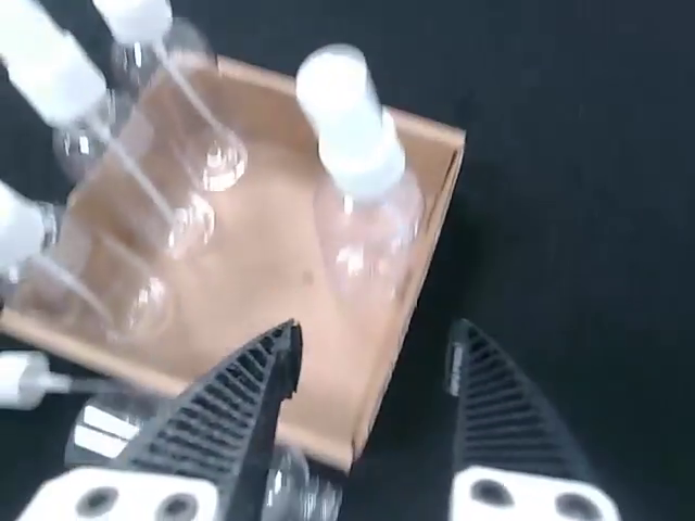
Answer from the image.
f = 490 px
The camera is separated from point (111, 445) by 215 millimeters.
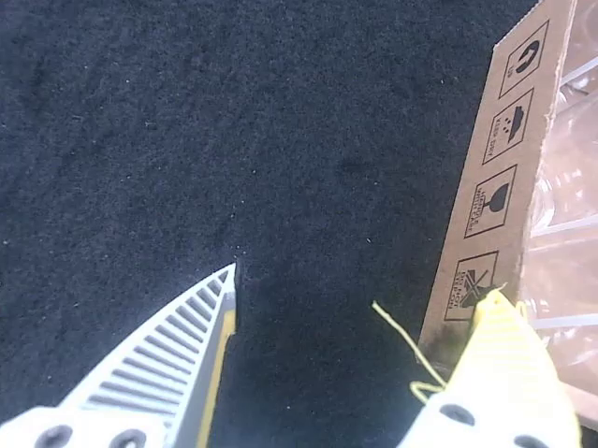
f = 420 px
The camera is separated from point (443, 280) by 165 millimeters.
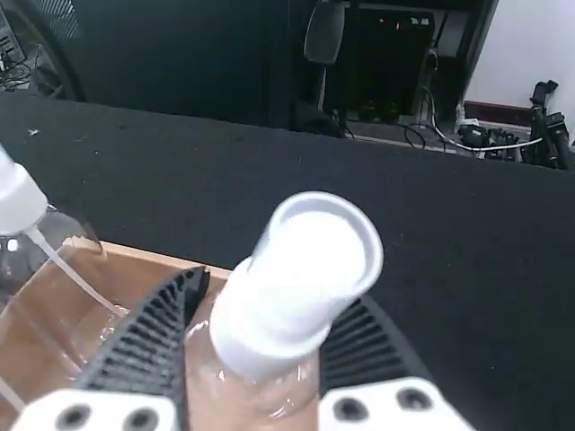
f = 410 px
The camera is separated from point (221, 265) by 268 millimeters.
